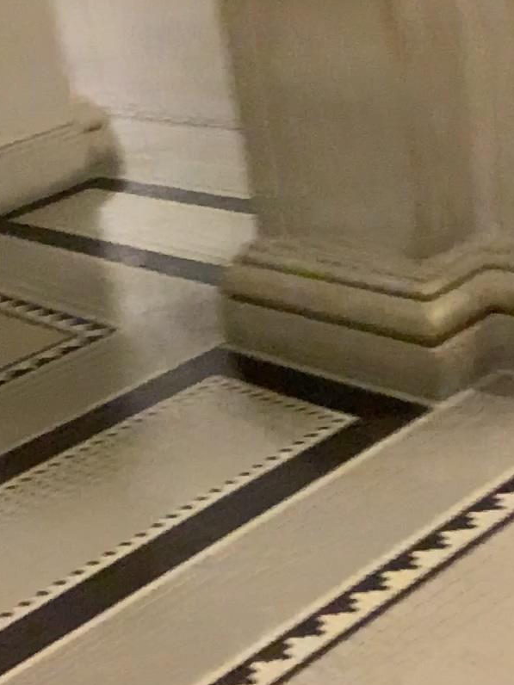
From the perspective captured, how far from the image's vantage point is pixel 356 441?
2.94m

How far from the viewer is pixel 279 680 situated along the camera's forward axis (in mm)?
2217

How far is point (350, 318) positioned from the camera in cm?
312

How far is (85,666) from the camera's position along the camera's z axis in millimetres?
2335

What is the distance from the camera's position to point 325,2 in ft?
9.90

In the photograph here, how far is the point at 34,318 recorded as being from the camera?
3916 mm

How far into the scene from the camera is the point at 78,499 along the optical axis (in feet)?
9.49

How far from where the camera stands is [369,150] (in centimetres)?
304

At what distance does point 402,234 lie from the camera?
10.2 ft
